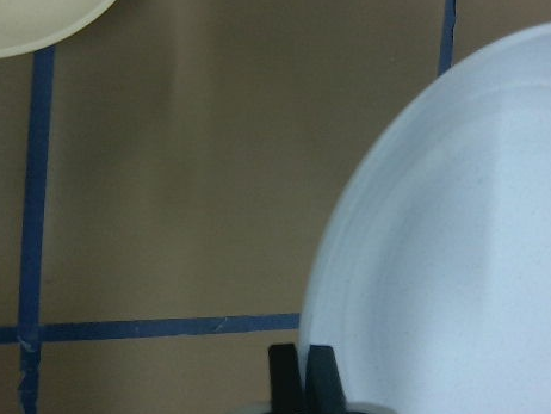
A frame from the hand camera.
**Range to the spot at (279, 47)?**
Around 0.318 metres

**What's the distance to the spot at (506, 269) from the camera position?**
Around 0.204 metres

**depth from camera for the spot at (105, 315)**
Around 0.302 metres

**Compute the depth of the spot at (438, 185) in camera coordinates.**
Around 0.189 metres

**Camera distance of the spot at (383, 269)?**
Around 0.191 metres

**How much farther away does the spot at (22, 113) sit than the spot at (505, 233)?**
Around 0.073 metres

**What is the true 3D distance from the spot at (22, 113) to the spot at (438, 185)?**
Around 0.205 metres

